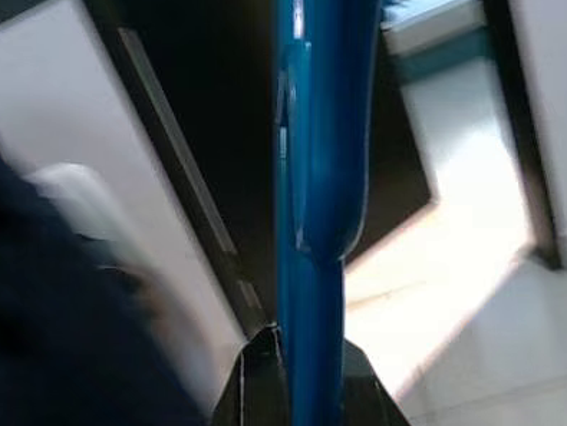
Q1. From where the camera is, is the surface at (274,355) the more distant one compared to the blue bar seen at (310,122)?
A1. yes

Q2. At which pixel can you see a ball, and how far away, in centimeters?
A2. can't see any ball

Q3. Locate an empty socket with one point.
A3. no empty socket visible

